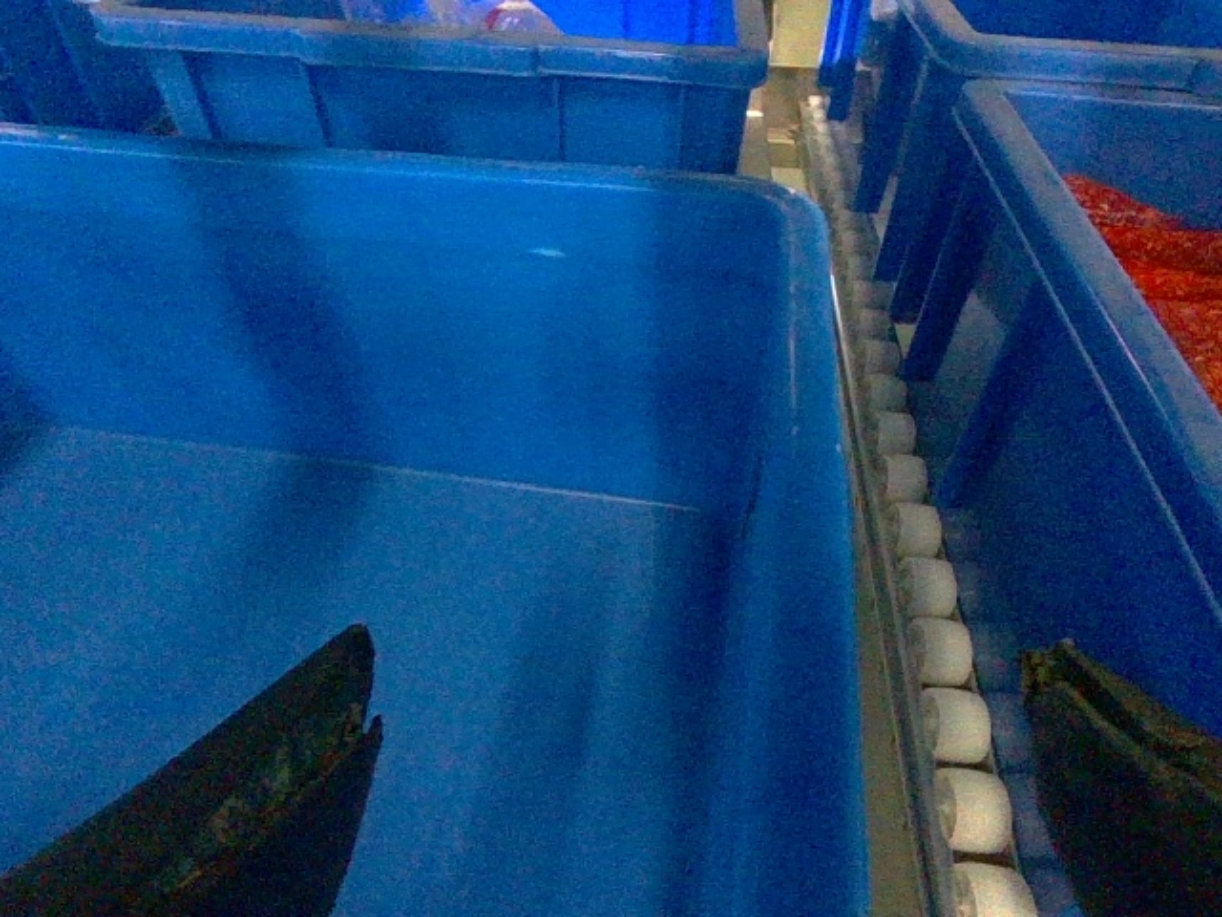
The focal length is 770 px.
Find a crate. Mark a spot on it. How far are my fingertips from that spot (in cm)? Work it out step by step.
Where the fingertips would meet: pixel (694, 645), depth ≈ 10.1 cm
Crate: pixel (646, 85), depth ≈ 38.5 cm
Forward = object depth − fingertip depth = 38.5 − 10.1 = 28.4 cm
Right of the fingertips ≈ 0.1 cm
Down from the fingertips ≈ -21.9 cm
Total distance = √(forward² + right² + down²) = √(28.4² + 0.1² + (-21.9)²) = 35.9 cm
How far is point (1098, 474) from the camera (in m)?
0.245
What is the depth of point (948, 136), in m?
0.407
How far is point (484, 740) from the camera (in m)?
0.289
